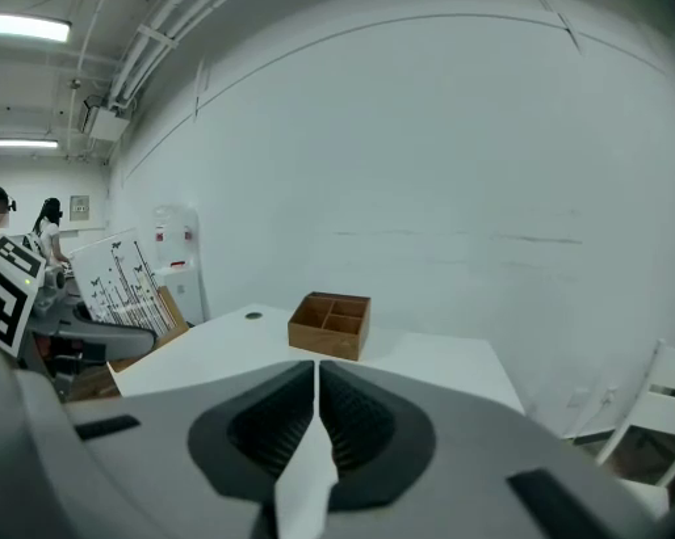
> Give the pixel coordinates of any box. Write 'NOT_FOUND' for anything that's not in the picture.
(328, 325)
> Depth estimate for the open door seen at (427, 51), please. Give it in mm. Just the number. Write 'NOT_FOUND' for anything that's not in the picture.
NOT_FOUND
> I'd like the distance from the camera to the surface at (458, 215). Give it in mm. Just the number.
674
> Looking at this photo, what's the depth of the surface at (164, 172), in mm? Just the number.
1328
